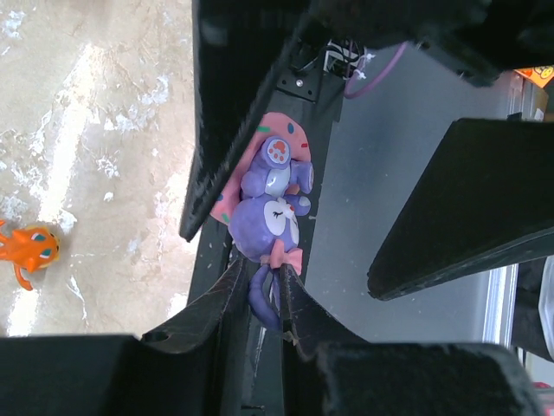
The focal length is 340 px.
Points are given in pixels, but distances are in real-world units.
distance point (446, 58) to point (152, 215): 35.0 centimeters
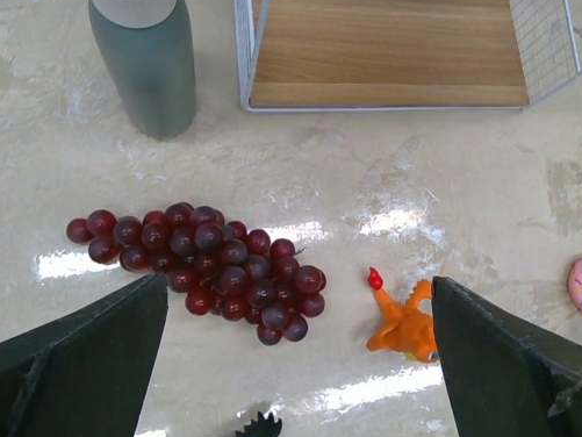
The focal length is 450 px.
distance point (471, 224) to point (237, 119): 24.5 centimeters
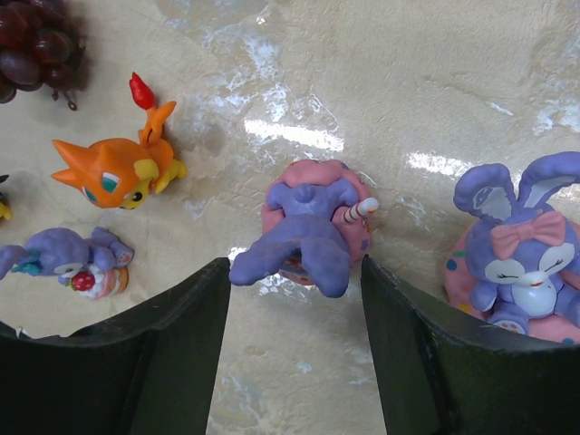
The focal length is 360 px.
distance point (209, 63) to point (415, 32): 12.2 centimeters
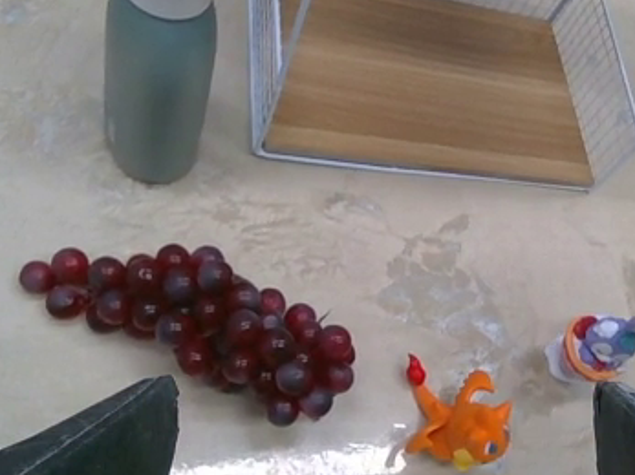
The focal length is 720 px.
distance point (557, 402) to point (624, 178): 24.6 centimeters
